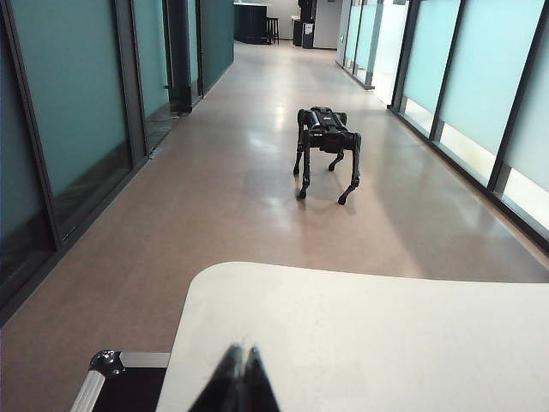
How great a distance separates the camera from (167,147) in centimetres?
298.5

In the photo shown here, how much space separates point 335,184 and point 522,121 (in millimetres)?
1098

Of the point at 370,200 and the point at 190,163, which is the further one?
the point at 190,163

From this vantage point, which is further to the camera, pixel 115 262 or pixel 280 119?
pixel 280 119

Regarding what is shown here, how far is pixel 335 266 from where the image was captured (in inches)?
67.64

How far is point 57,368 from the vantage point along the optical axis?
1.17 metres

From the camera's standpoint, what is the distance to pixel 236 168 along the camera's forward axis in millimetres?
2682

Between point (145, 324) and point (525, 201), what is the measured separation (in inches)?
81.15

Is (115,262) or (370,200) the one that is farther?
(370,200)

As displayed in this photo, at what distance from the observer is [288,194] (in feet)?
7.73

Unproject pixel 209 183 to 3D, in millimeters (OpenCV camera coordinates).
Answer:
(-451, -150, 2437)

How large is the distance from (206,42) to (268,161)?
2300mm

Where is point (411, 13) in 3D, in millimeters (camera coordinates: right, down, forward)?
(1277, -1911, 3862)

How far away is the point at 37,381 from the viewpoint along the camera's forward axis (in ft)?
3.69

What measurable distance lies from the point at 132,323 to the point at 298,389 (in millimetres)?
1222

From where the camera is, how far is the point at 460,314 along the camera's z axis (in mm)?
368

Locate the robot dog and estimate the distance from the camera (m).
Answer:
(328,148), 2.077 m

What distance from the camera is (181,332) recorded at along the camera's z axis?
1.075 feet
